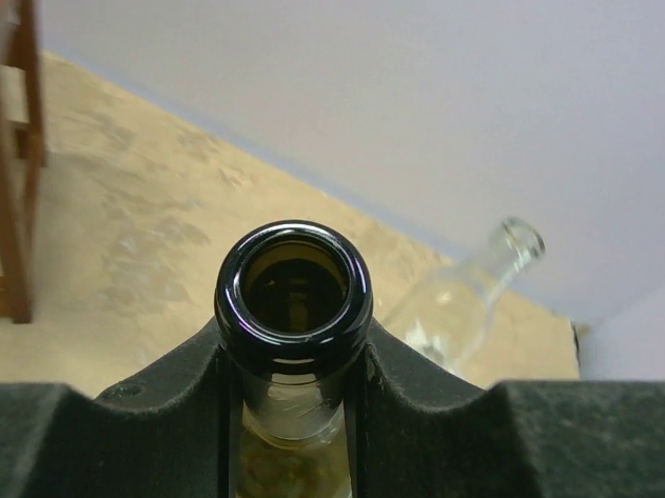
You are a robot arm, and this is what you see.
the spot at 253,362 vs the spot at 158,167 closest:
spot at 253,362
the spot at 571,457 z distance from camera (m):
0.033
the spot at 517,211 vs the spot at 83,227 nearer:
spot at 83,227
Euclidean the spot at 282,173–the spot at 253,362 (m):
0.587
distance between the spot at 571,457 and the spot at 158,167 (m):
0.593
the spot at 83,227 → the spot at 193,407 length (m):
0.463
